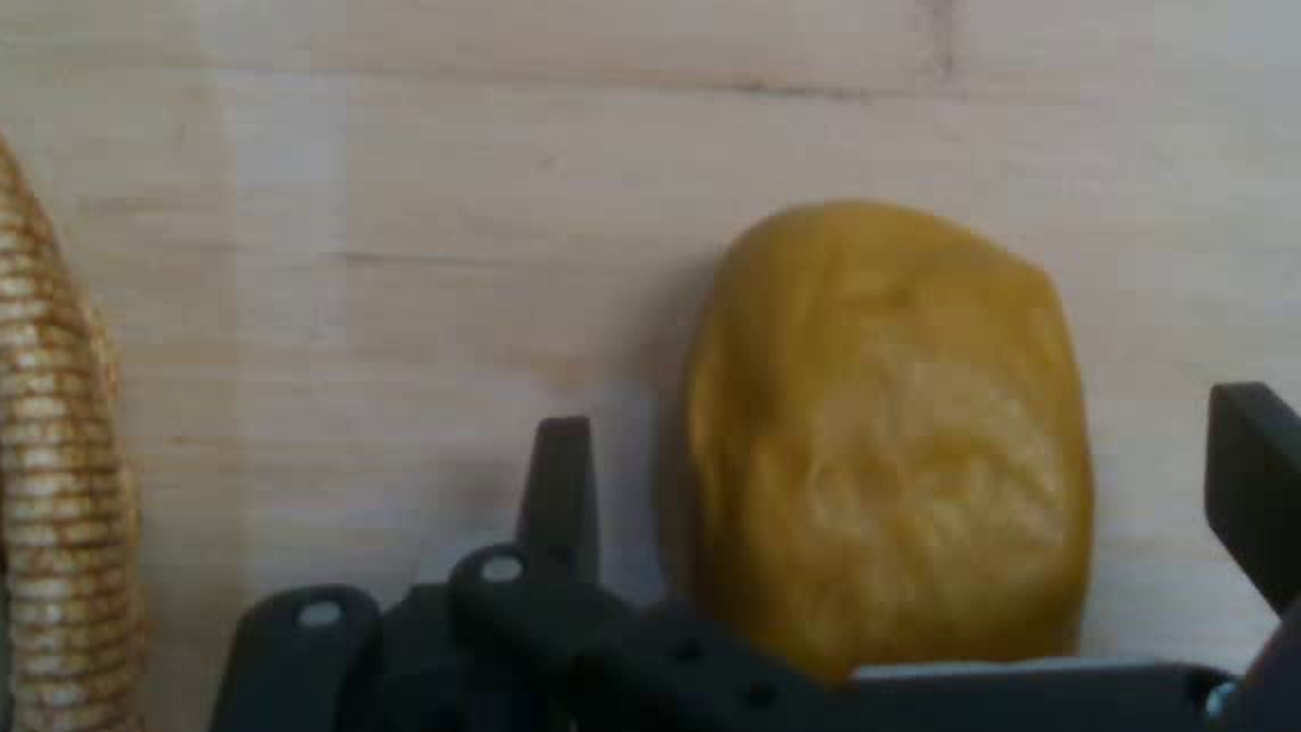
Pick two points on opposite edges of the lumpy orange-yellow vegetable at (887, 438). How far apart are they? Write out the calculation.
Real size ≈ 5.2 cm
Opposite edges: (689, 449), (1083, 428)
Apparent size = √((1083 - 689)² + (449 - 428)²) = 395 px
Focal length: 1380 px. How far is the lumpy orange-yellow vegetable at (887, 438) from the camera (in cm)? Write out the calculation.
Depth = focal length × real size / apparent size = 1380 × 5.2 / 395 = 18.2 cm
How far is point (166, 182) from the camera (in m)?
0.236
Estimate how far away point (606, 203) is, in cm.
23.5
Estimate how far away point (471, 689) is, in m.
0.123
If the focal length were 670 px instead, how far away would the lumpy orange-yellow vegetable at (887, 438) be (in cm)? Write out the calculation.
Depth = focal length × real size / apparent size = 670 × 5.2 / 395 = 8.8 cm
